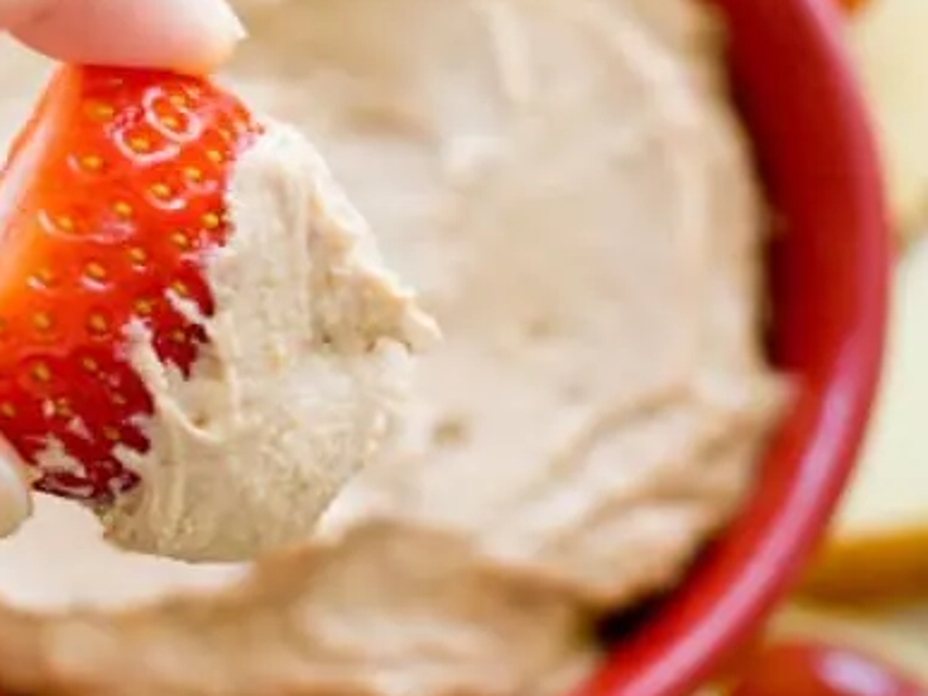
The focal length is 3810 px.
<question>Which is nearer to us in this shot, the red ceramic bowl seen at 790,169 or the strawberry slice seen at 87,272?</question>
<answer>The strawberry slice</answer>
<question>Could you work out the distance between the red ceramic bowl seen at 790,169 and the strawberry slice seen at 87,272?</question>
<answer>10.5 cm</answer>
